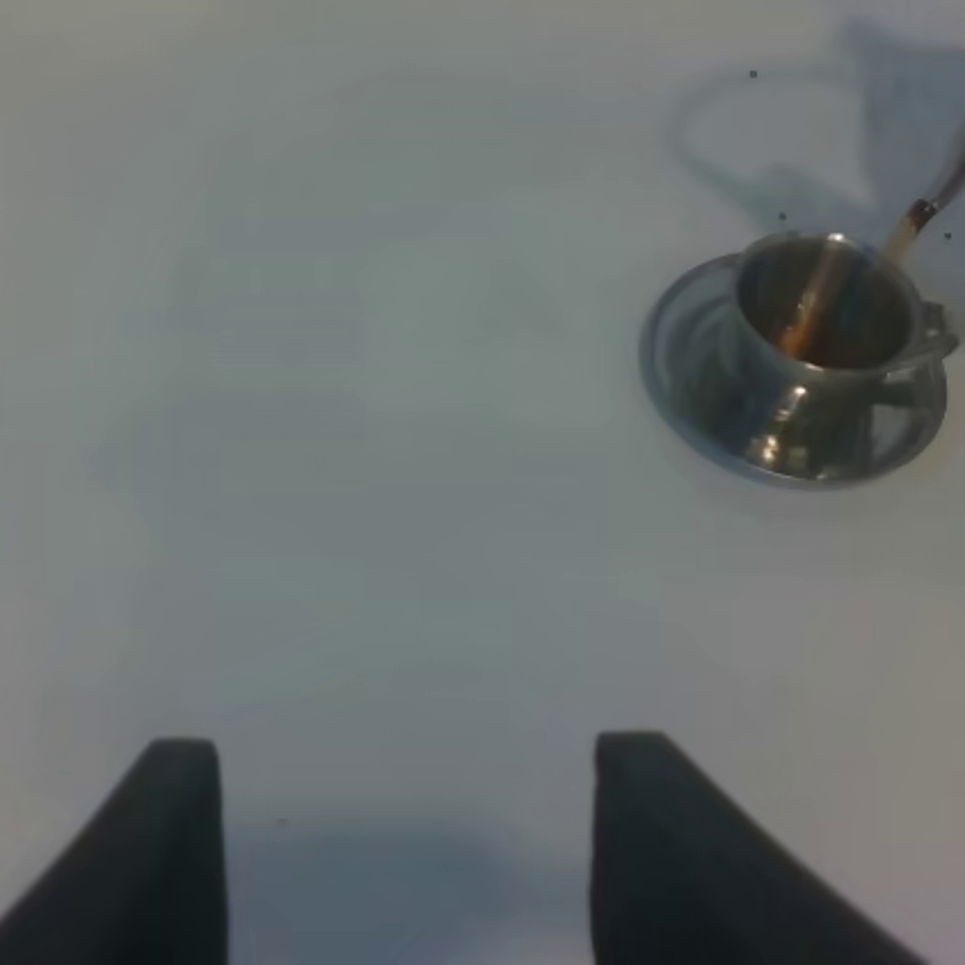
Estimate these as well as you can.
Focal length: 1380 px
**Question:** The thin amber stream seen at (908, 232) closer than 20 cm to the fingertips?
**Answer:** No.

